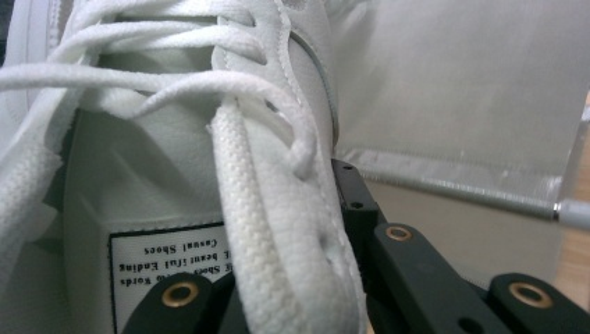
> what is distance of the spot at pixel (134,198) to the camera
Give it in mm. Number only.
96
> What's the z-distance of the spot at pixel (221,18) from the camera (mm)? Number only.
87
> Not the pixel distance, the real one: how far is the spot at pixel (281,82) from the spot at pixel (217,39) (mm)? Number only.
21
> Depth to the spot at pixel (217,39), please. Give it in mm. Number only.
81
> What's the distance to the spot at pixel (281,82) from the camera position (mm)? Number only.
80
